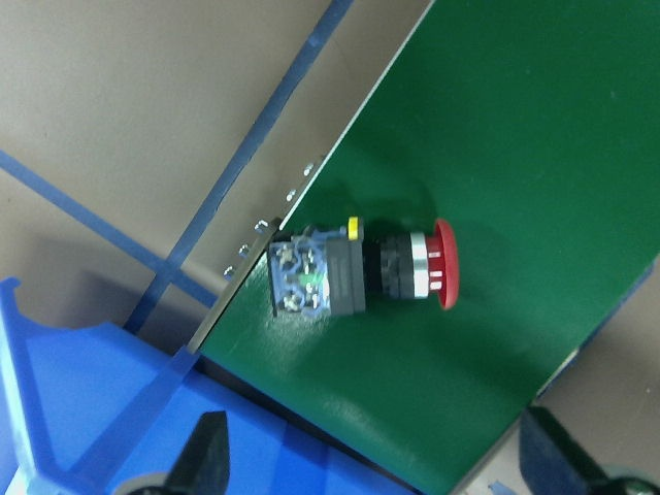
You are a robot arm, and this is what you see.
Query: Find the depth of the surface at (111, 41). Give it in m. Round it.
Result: Approximately 0.28 metres
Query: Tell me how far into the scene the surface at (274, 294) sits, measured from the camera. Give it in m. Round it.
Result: Approximately 0.22 metres
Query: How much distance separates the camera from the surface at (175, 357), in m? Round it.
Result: Approximately 0.29 metres
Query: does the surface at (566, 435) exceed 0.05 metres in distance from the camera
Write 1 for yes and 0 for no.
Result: 1
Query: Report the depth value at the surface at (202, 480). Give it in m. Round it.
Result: Approximately 0.12 metres
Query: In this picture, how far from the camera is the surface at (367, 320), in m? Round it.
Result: Approximately 0.23 metres
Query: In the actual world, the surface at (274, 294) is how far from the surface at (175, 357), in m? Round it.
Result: Approximately 0.11 metres
